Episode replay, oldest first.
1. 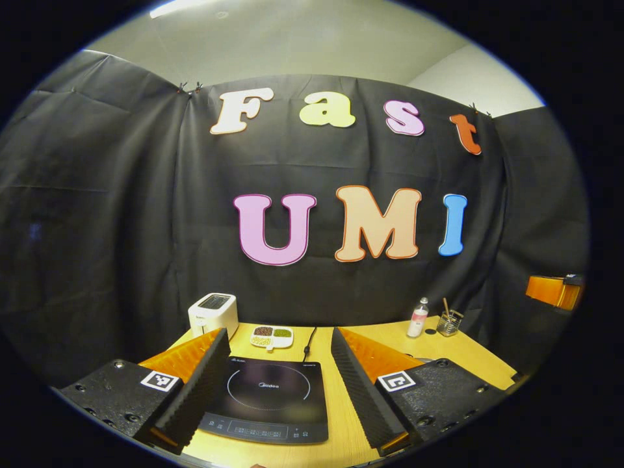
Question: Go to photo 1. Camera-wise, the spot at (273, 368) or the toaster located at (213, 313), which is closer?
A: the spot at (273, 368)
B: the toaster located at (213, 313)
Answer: A

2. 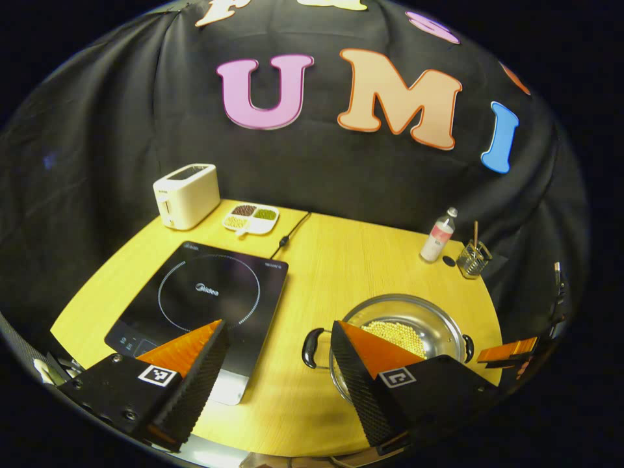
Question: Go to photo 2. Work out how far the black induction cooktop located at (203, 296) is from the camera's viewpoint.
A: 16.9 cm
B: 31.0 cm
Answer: B

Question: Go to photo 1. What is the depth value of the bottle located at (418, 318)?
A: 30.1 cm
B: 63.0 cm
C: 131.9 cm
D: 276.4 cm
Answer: B

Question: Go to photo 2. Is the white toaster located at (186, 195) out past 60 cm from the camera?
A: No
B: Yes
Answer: A

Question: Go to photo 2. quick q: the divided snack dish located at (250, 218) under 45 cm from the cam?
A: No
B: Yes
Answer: A

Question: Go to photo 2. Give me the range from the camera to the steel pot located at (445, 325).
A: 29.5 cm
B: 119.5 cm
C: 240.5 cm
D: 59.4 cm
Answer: A

